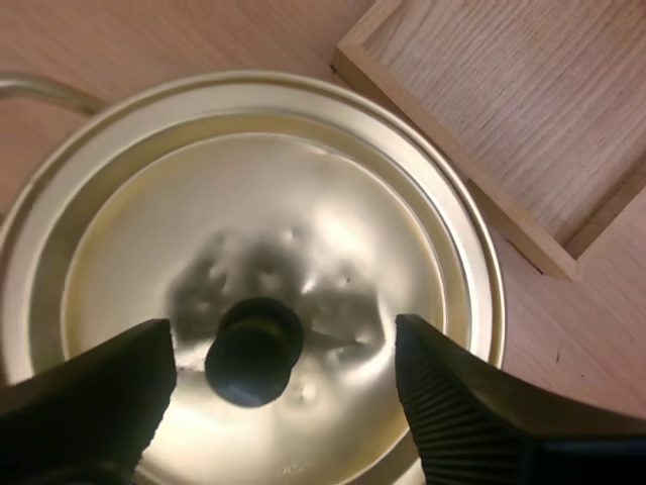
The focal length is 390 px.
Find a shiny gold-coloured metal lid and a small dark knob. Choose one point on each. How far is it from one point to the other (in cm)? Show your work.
Shiny gold-coloured metal lid: pixel (214, 191), depth ≈ 13.0 cm
Small dark knob: pixel (254, 353), depth ≈ 10.1 cm
Difference in the image plane ≈ 4.9 cm
Depth difference = 13.0 - 10.1 = 2.9 cm
Distance = sqrt(difference in the image plane^2 + depth difference^2) = sqrt(4.9^2 + 2.9^2) = 5.7 cm
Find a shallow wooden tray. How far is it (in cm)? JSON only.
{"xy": [528, 91], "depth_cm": 19.6}
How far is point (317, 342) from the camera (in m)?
0.131
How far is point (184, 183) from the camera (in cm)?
13.0
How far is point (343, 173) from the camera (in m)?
0.134
